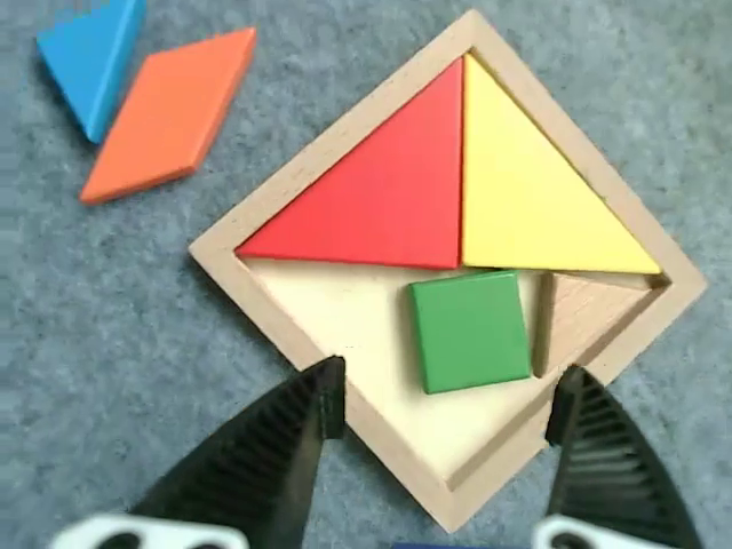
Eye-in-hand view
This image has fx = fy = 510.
Prompt: What's the z-distance of the blue triangle at pixel (x=92, y=57) from the camera, in centimetres? Reply in plain English.
Response: It's roughly 14.9 centimeters from the lens.

Prompt: how far away is the red triangle at pixel (x=383, y=189) from the camera in this shot
(Unit: centimetres) Reply in plain English.
Response: Estimated at 16.1 centimeters.

Prompt: Kindly provide the distance between the blue triangle at pixel (x=92, y=57) and the green square at pixel (x=469, y=331). (Unit: centimetres) Reply in plain English.
Response: Looks like 13.8 centimeters.

Prompt: If you measured straight from pixel (x=394, y=331) to pixel (x=127, y=160) with a ruler, what would you get, in centimetres? Reply in plain English.
Response: My estimate is 9.4 centimeters.

Prompt: I want to know how far the red triangle at pixel (x=383, y=189) is from the orange parallelogram at pixel (x=169, y=111). (Unit: centimetres) Reply in plain English.
Response: Around 6.7 centimeters.

